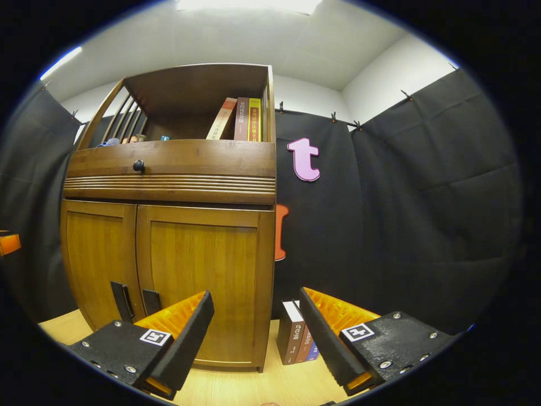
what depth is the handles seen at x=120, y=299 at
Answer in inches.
Around 9.4 in
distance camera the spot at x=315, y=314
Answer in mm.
Around 97 mm
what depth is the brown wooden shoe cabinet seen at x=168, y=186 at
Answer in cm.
Around 32.7 cm
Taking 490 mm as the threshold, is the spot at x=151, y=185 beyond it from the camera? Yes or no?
No
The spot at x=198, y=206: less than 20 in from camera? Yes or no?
Yes
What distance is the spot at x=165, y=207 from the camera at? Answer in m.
Around 0.320 m
